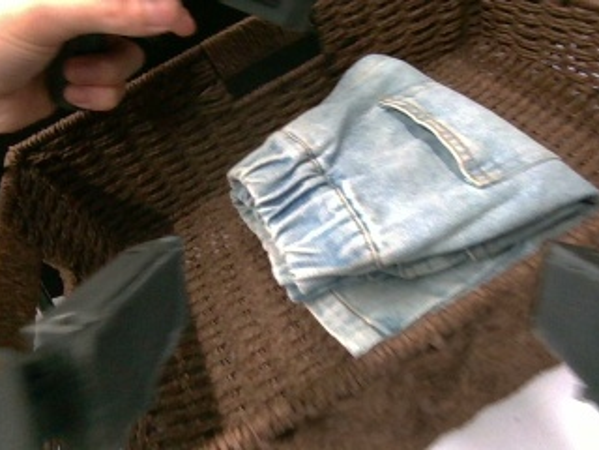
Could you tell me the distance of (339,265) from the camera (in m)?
0.20

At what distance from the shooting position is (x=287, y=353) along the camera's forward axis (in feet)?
0.81

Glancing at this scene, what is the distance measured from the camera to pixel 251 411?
0.773 feet

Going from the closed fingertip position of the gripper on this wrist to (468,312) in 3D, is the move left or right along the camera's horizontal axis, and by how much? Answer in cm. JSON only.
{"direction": "right", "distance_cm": 3.3}

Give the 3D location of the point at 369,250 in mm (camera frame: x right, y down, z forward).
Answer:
(35, 13, 202)

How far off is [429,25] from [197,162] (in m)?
0.23

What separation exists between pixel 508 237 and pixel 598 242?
0.303 feet

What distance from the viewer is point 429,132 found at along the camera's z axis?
23.4 centimetres

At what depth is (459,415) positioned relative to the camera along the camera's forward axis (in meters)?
0.18

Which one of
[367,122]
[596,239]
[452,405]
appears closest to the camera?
[596,239]

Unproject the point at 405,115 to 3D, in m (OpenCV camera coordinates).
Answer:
(0.066, -0.068, 0.250)

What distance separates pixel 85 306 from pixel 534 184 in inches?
8.04

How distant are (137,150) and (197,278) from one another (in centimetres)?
10.6

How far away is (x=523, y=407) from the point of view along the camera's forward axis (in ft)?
0.63

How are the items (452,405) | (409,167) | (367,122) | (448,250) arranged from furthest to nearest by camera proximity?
(367,122) > (409,167) > (448,250) > (452,405)

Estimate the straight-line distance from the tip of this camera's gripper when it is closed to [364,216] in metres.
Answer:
0.10

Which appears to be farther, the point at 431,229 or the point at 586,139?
the point at 586,139

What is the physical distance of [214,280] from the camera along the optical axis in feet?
1.00

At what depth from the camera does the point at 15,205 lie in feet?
0.82

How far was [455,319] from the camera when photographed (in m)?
0.11

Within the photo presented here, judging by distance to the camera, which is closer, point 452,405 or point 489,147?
point 452,405

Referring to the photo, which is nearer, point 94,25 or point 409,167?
point 94,25

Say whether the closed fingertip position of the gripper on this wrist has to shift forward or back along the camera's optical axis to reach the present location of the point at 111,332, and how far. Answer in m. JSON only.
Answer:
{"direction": "back", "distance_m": 0.049}

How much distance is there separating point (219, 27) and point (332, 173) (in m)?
0.15

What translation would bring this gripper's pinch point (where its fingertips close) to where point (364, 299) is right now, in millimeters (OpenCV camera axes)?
(20, 32, 98)

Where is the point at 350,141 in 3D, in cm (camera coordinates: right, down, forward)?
(3.2, -5.2, 25.3)

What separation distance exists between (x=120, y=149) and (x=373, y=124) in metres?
0.19
